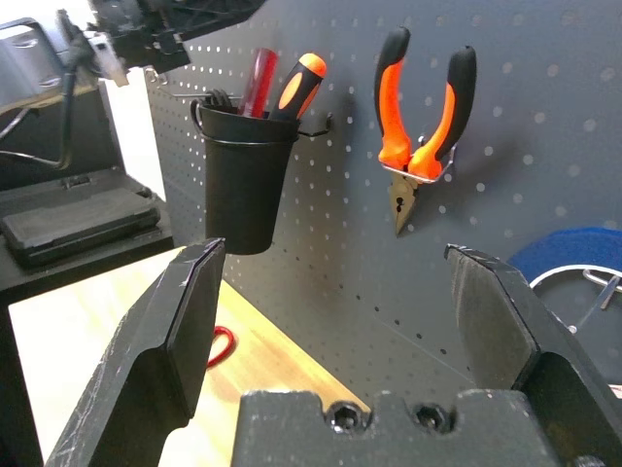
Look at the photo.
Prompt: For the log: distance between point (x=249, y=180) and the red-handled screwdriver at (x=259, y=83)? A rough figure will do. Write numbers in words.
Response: eight centimetres

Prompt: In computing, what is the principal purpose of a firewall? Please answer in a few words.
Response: Filtering network traffic

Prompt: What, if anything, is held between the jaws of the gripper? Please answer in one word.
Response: Nothing

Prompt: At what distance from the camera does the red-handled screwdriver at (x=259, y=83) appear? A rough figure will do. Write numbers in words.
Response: thirty-one centimetres

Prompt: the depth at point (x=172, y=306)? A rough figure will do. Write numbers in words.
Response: nine centimetres

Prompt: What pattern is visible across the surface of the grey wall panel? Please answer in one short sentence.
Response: The panel is covered with regular rows of small round holes.

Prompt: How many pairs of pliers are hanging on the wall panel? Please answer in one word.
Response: One

